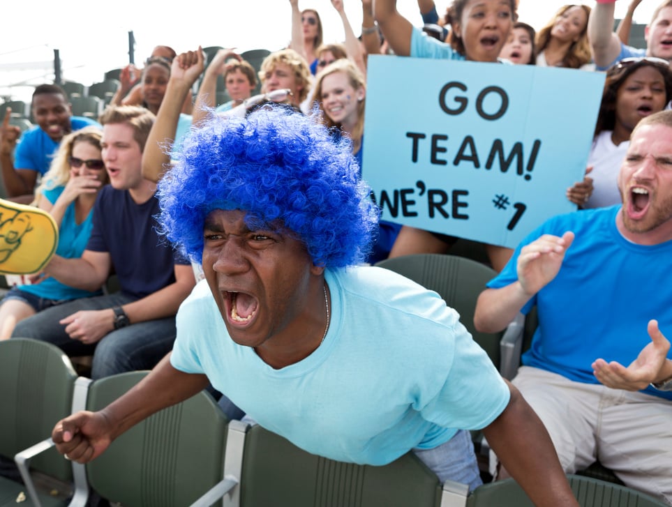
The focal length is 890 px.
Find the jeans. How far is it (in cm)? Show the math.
Pixel: (112, 344)
Edge pixels: (19, 323), (171, 348)
Size in the image = sqrt((171 - 19)^2 + (348 - 323)^2) = 154 px
Actual size: about 38.5 cm
Distance from the camera = focal length * actual size / size in the image = 890 * 38.5 / 154 = 222.5 cm
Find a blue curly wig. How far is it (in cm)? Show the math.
Pixel: (271, 184)
Edge pixels: (170, 169), (375, 207)
Size in the image = sqrt((375 - 170)^2 + (207 - 169)^2) = 208 px
Actual size: about 30.3 cm
Distance from the camera = focal length * actual size / size in the image = 890 * 30.3 / 208 = 129.6 cm
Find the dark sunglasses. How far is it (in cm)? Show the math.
Pixel: (640, 60)
Edge pixels: (614, 64), (669, 62)
Size in the image = sqrt((669 - 614)^2 + (64 - 62)^2) = 55 px
Actual size: about 13.5 cm
Distance from the camera = focal length * actual size / size in the image = 890 * 13.5 / 55 = 218.5 cm
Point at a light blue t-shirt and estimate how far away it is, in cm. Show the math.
Pixel: (355, 370)
Edge pixels: (174, 356), (506, 384)
Size in the image = sqrt((506 - 174)^2 + (384 - 356)^2) = 333 px
Actual size: about 51.7 cm
Distance from the camera = focal length * actual size / size in the image = 890 * 51.7 / 333 = 138.2 cm
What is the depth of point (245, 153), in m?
1.269
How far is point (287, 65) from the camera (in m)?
3.054
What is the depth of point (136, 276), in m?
2.402
